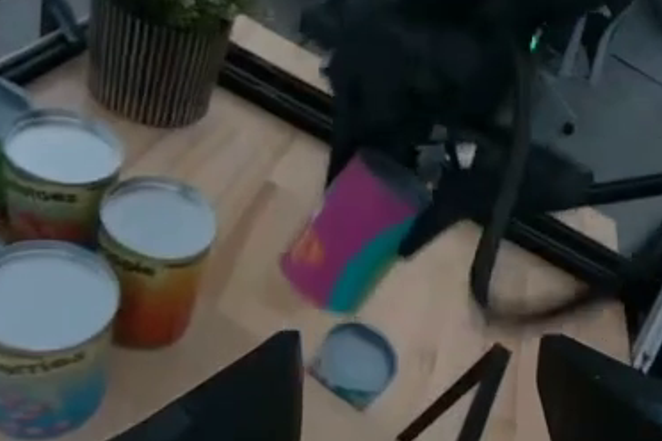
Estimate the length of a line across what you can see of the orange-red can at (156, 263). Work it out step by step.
True size ≈ 11.7 cm
Edges: (156, 176), (156, 347)
Size in the image = 347 - 176 = 171 px
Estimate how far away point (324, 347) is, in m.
0.45
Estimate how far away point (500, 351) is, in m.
0.34
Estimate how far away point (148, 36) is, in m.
0.53
